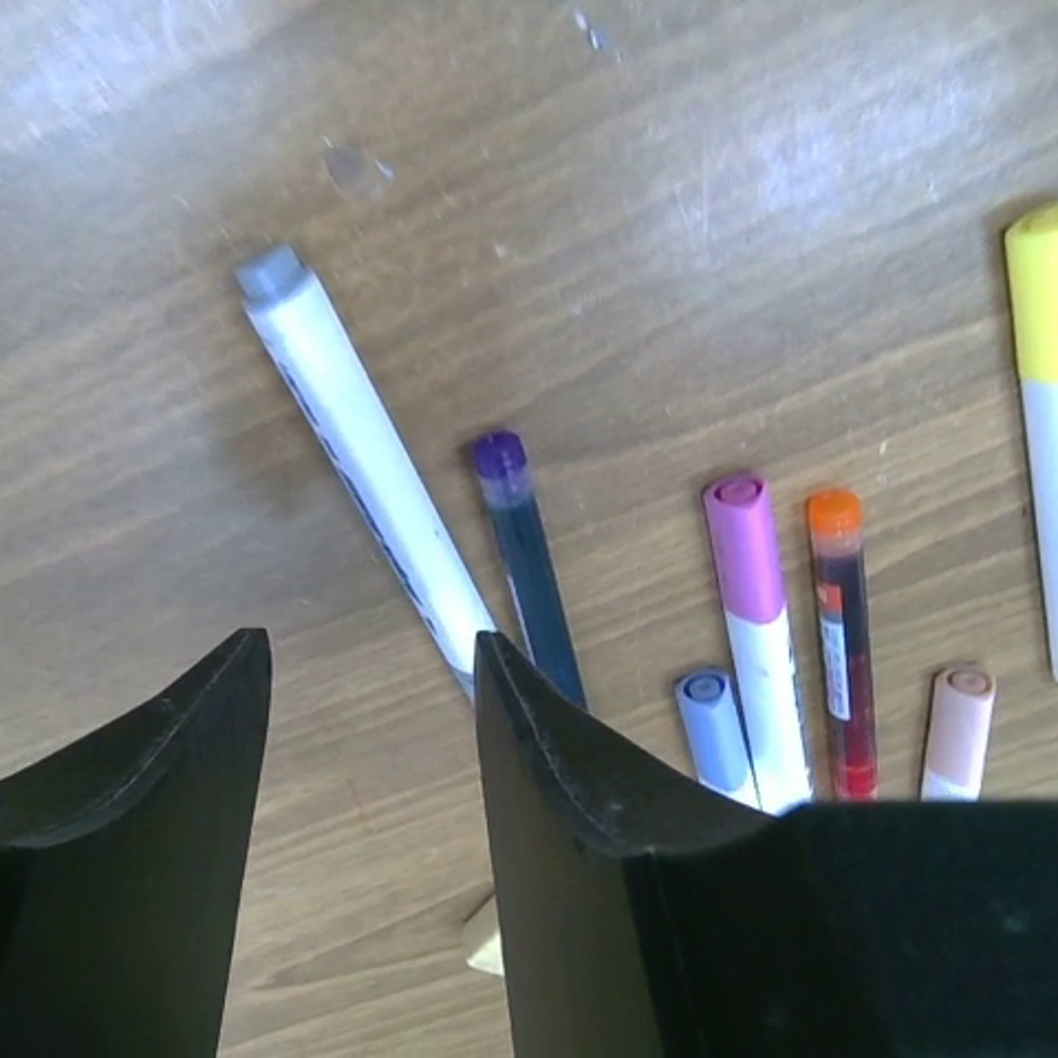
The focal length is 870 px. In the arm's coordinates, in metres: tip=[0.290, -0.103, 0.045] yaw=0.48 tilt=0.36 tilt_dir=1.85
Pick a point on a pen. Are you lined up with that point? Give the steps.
Pen: pixel (292, 309)
Going straight down, the gripper lands at: (364, 552)
Error right in the picture ≈ -0.010 m
Error up in the picture ≈ 0.052 m
Picture right, in the arm's axes = (cos(yaw), sin(yaw)) = (cos(0.48), sin(0.48)) = (0.887, 0.462)
Picture up, in the arm's axes = (-sin(yaw), cos(yaw)) = (-0.462, 0.887)
Move = error right × picture right + error up × picture up = -0.010 × (0.887, 0.462) + 0.052 × (-0.462, 0.887) = (-0.033, 0.042) m
Goal = tip + move = (0.290, -0.103) + (-0.033, 0.042) = (0.257, -0.061) m
Distance to move = √((-0.033)² + 0.042²) = 0.053 m
Lined up (within 0.02 m)? 0.053 ≥ 0.02, so no
